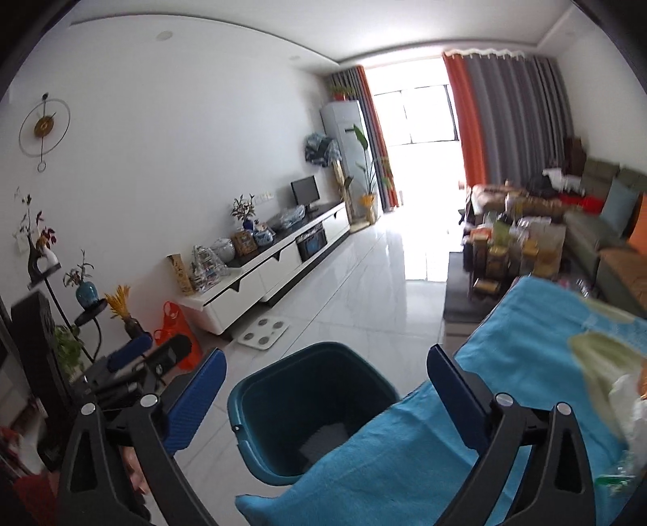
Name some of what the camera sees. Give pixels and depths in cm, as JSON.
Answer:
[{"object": "blue-covered worktop", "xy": [525, 363], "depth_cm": 17.6}]

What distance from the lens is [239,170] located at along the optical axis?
1.943 meters

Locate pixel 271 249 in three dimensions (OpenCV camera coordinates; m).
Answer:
(-0.411, -0.241, 1.849)

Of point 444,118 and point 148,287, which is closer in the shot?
point 148,287

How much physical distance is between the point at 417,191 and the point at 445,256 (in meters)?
1.940

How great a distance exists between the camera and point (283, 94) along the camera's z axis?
89.65 inches

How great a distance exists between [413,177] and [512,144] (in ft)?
5.472

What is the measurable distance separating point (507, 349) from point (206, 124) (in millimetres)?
2262

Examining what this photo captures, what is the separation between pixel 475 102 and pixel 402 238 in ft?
7.323

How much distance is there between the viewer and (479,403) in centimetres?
6.3

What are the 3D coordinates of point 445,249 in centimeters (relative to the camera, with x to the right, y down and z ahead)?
(110.0, -29.0, 209.9)

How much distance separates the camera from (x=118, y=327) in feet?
3.622

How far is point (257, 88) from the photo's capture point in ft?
6.375

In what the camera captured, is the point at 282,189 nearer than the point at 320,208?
Yes

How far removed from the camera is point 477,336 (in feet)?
0.756

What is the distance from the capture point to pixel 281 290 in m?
1.963

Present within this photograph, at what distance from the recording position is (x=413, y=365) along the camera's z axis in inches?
42.21

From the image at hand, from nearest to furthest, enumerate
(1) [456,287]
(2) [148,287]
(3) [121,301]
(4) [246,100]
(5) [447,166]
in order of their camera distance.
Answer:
(1) [456,287] < (3) [121,301] < (2) [148,287] < (4) [246,100] < (5) [447,166]
